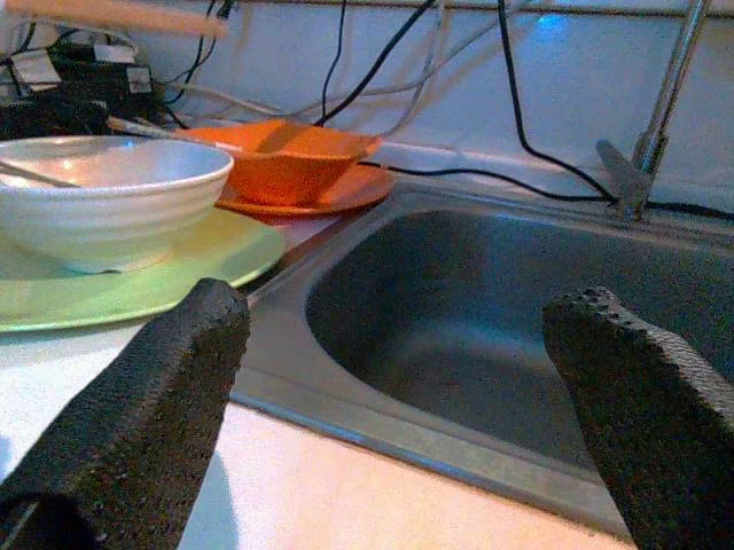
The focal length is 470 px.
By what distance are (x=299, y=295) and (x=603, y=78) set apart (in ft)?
1.345

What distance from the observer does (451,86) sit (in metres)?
0.547

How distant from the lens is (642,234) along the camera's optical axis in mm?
461

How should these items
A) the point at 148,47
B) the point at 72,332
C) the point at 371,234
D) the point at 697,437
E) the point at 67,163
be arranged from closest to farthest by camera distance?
the point at 697,437, the point at 72,332, the point at 67,163, the point at 371,234, the point at 148,47

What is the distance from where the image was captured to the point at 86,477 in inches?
2.02

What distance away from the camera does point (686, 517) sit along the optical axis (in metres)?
0.064

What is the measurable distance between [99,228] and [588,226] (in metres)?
0.440

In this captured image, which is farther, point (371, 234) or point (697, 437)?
point (371, 234)

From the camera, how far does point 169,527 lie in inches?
2.62

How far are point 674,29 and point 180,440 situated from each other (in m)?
0.562

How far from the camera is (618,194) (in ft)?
1.559

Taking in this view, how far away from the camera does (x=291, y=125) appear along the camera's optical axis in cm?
53.5

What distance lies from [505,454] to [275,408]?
0.314ft

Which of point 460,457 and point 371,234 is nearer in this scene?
point 460,457

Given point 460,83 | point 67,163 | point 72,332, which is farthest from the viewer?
point 460,83

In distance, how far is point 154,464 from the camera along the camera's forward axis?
0.062 meters

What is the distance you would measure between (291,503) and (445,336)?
0.398 m

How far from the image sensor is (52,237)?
24.2cm

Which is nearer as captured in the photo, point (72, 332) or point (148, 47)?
point (72, 332)

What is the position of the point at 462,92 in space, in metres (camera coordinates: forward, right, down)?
(0.547, 0.114, -0.211)

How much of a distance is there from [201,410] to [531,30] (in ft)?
1.772

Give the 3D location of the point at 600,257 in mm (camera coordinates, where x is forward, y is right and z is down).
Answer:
(475, 241, -13)

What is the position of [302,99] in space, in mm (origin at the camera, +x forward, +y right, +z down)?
(622, -87, -231)
